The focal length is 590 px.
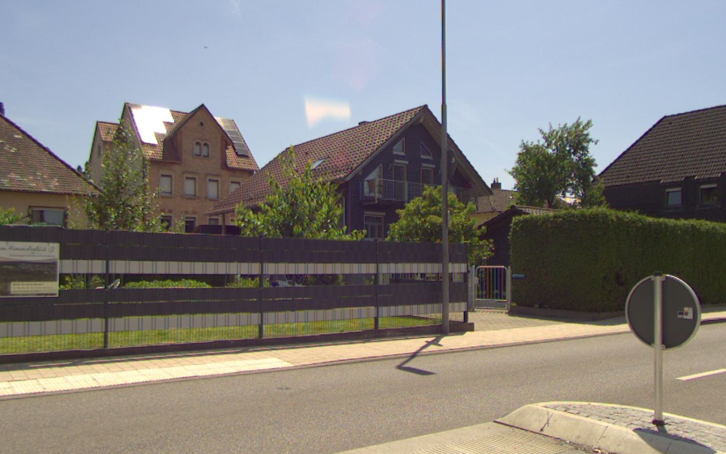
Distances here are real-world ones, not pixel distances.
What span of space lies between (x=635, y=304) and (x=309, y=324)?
266 inches

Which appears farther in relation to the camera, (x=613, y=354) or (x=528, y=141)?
(x=528, y=141)

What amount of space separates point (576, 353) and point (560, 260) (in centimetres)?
702

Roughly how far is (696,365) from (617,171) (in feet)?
113

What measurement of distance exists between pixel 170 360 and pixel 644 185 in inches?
1466

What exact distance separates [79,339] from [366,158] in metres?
21.7

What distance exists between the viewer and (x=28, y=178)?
27.1m

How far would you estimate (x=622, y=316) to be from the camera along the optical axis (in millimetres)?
5270

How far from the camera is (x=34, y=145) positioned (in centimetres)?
2888

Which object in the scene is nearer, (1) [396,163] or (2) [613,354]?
(2) [613,354]

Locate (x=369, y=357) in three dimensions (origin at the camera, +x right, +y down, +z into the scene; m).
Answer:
(0.08, 1.84, 8.67)

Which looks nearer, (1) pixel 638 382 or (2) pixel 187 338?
(1) pixel 638 382

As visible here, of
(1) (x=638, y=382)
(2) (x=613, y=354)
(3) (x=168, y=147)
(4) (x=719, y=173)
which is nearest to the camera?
(1) (x=638, y=382)

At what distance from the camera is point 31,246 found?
762 cm

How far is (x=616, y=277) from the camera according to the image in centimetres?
1680

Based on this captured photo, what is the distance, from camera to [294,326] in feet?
34.5

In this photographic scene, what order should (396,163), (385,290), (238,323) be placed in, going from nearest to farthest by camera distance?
1. (238,323)
2. (385,290)
3. (396,163)

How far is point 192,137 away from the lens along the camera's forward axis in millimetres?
47557

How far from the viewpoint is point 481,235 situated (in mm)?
24247

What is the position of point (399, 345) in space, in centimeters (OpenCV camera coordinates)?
(59, 186, 968)

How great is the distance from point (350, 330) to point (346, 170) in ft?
55.9

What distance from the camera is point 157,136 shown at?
46683 millimetres

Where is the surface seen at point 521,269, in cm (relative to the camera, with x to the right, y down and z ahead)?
(456, 121, 1751)
